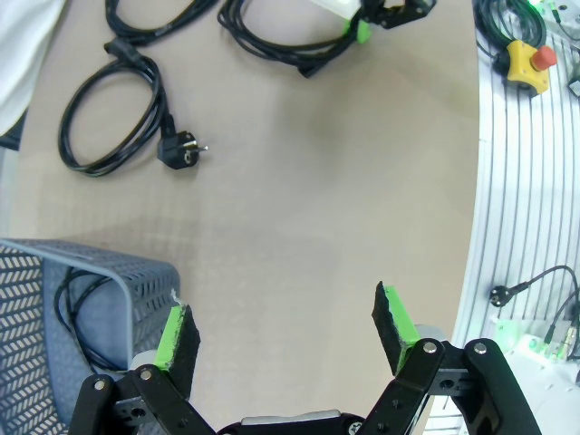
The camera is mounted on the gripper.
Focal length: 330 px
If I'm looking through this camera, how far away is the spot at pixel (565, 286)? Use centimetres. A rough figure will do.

46 cm

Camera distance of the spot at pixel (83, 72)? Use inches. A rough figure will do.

13 in

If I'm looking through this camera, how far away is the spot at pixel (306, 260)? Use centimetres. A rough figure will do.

33 cm

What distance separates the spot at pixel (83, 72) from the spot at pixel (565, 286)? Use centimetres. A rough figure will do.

87 cm

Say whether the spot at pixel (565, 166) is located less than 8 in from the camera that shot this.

no

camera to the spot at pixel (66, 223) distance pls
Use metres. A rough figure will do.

0.34 m

